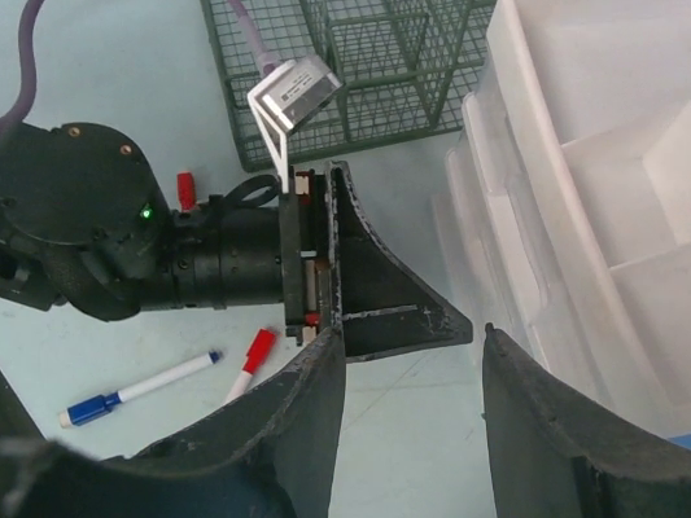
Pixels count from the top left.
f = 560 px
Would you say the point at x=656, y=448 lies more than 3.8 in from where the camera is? no
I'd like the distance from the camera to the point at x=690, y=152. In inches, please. 9.0 in
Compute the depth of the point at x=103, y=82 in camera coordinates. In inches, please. 20.9 in
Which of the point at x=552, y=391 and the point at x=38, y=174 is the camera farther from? the point at x=38, y=174
